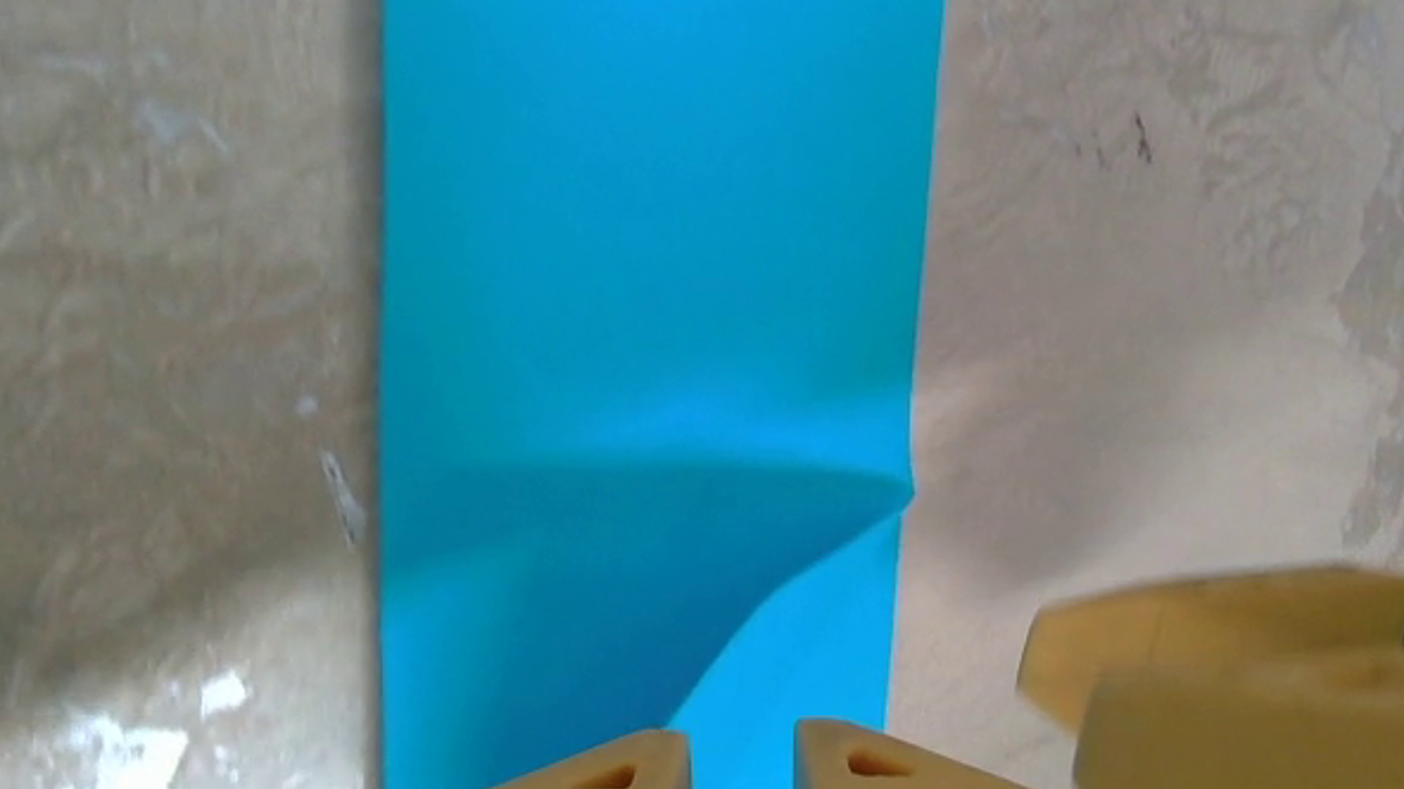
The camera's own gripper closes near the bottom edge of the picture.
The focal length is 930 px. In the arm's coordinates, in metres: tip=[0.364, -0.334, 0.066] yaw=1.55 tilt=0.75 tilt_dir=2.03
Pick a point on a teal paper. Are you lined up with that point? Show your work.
Teal paper: at (659, 67)
Where the gripper would land if lowered vertically: (523, 632)
Offset right in the picture: about 0.021 m
Offset up in the picture: about 0.078 m
Picture right, in the arm's axes = (cos(yaw), sin(yaw)) = (cos(1.55), sin(1.55)) = (0.021, 1.000)
Picture up, in the arm's axes = (-sin(yaw), cos(yaw)) = (-1.000, 0.021)
Move = offset right * picture right + offset up * picture up = 0.021 * (0.021, 1.000) + 0.078 * (-1.000, 0.021) = (-0.078, 0.023) m
Goal = tip + move = (0.364, -0.334) + (-0.078, 0.023) = (0.286, -0.311) m
Distance to move = sqrt((-0.078)^2 + 0.023^2) = 0.081 m
Lined up (within 0.02 m)? 0.081 >= 0.02, so no
